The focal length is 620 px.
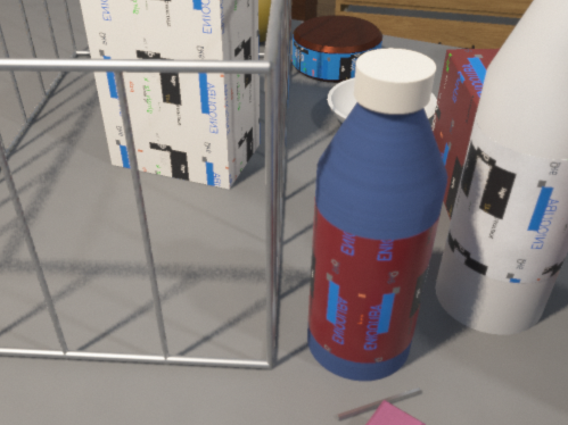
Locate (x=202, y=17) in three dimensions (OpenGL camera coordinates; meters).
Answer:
(-0.050, 0.118, -0.376)

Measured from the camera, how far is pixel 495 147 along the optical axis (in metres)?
0.289

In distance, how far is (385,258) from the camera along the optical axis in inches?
10.55

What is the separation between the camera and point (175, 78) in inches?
16.06

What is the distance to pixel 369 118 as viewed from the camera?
0.247 meters

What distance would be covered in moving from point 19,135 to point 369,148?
359 mm

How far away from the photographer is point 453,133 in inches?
16.48

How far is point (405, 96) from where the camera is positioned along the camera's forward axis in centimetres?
23.5

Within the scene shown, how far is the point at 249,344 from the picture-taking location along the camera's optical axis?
0.338 m

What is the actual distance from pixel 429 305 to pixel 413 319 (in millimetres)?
59

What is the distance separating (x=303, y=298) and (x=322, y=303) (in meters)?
0.066

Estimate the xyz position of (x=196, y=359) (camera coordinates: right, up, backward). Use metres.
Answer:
(-0.046, -0.078, -0.323)

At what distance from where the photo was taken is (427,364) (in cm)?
33.1

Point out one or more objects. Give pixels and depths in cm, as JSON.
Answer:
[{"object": "can", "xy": [332, 47], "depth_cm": 56.5}, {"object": "bottle", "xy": [376, 219], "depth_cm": 25.5}]
